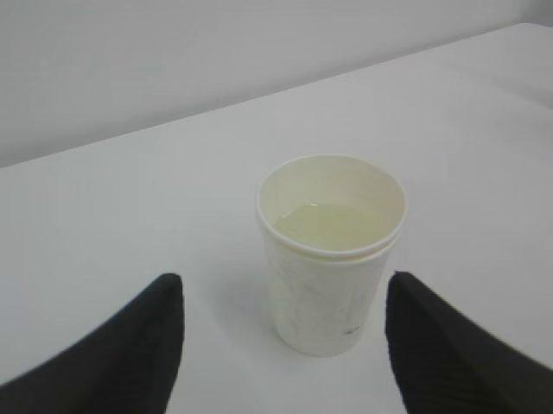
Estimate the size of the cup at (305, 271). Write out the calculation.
True size ≈ 10.8 cm
Opposite edges: (280, 337), (351, 156)
Size in the image = √((351 - 280)² + (337 - 156)²) = 194 px
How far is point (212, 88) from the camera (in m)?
0.474
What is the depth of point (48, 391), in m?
0.067
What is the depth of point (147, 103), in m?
0.440
